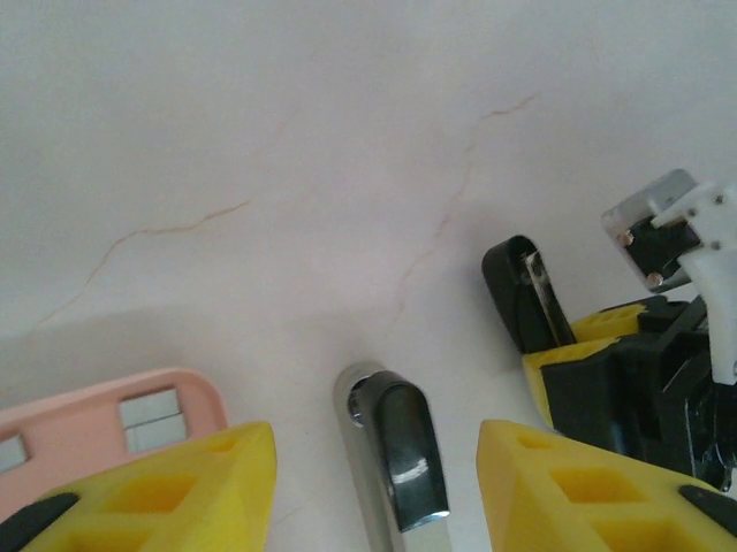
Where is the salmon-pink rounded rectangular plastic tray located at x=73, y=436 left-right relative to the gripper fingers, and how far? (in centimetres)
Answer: Left: 14.1 centimetres.
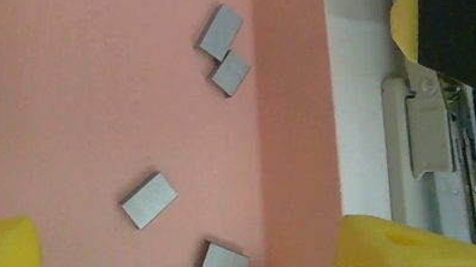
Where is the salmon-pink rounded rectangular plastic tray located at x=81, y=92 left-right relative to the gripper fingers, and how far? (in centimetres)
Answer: Left: 4.0 centimetres.
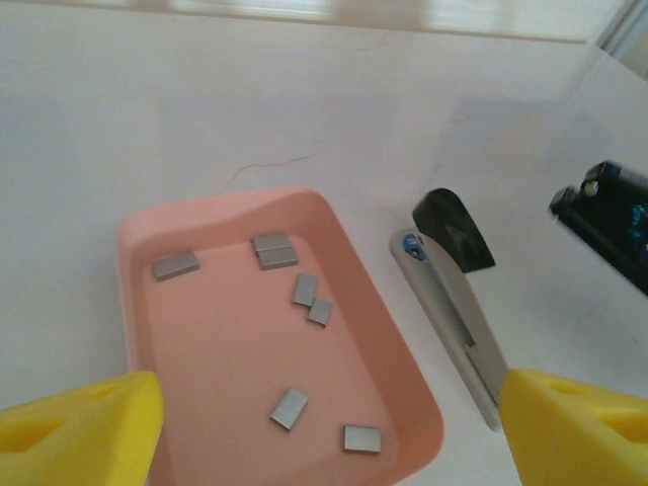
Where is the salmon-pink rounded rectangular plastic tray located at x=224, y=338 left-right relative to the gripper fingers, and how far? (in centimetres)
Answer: Left: 6.2 centimetres.
